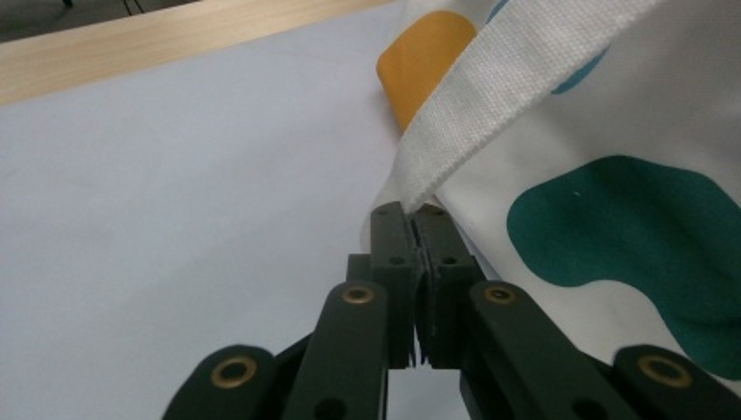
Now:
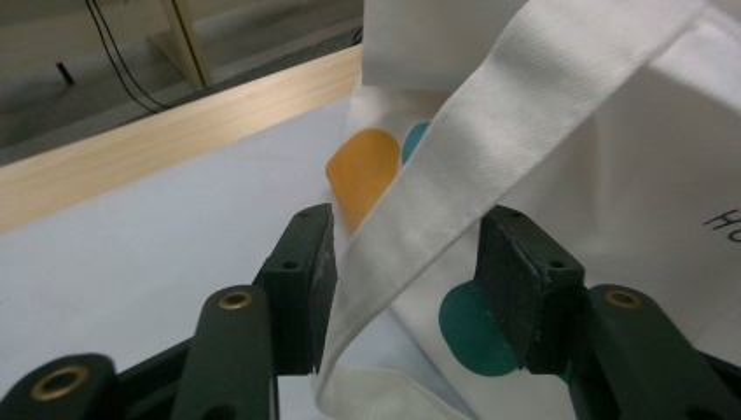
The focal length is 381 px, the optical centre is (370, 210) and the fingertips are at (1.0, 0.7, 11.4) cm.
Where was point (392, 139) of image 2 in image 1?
[466, 21]
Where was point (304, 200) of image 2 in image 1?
[349, 101]
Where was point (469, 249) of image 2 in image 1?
[556, 143]
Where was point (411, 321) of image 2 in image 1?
[467, 220]
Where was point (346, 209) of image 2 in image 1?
[400, 105]
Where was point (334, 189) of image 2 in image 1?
[386, 87]
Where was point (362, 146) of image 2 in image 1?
[428, 30]
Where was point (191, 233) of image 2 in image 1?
[222, 124]
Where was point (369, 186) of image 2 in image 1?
[433, 74]
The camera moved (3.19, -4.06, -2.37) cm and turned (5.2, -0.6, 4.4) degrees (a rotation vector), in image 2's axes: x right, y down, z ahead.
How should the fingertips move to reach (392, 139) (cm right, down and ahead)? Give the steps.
In image 1: (466, 21)
Lens distortion: small
Corrected for the turn = (466, 21) rotated by (-5.2, 0.6, -4.4) degrees = (453, 55)
Disparity in y = 55 − 139 = -84 px
Pixels from centre = 55 − 210 = -155 px
Depth = (focal length × move down − pixels from centre × move ahead) / disparity = (381 × (-4.06) − (-155) × (-2.37)) / (-84) = (-1546.86 − 367.35) / (-84) = -1914.21 / (-84) = 22.8 cm
Right of the camera = (x − centre x) × depth / focal length = (392 − 370) × 22.8 / 381 = 1.3 cm
Down from the camera = (y − centre y) × depth / focal length = (139 − 210) × 22.8 / 381 = -4.2 cm
Offset = (right, down, depth) − fingertips = (1.3, -4.2, 22.8) − (1.0, 0.7, 11.4) = (0.3, -4.9, 11.4) cm
Between the fingers? no
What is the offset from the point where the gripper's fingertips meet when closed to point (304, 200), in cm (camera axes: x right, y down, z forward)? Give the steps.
In image 1: (349, 101)
Lens distortion: small
Corrected for the turn = (349, 101) rotated by (-5.2, 0.6, -4.4) degrees = (347, 139)
Disparity in y = 139 − 200 = -61 px
Pixels from centre = 139 − 210 = -71 px
Depth = (focal length × move down − pixels from centre × move ahead) / disparity = (381 × (-4.06) − (-71) × (-2.37)) / (-61) = (-1546.86 − 168.27) / (-61) = -1715.13 / (-61) = 28.1 cm
Right of the camera = (x − centre x) × depth / focal length = (304 − 370) × 28.1 / 381 = -4.9 cm
Down from the camera = (y − centre y) × depth / focal length = (200 − 210) × 28.1 / 381 = -0.7 cm
Offset = (right, down, depth) − fingertips = (-4.9, -0.7, 28.1) − (1.0, 0.7, 11.4) = (-5.9, -1.4, 16.7) cm
Between the fingers? no
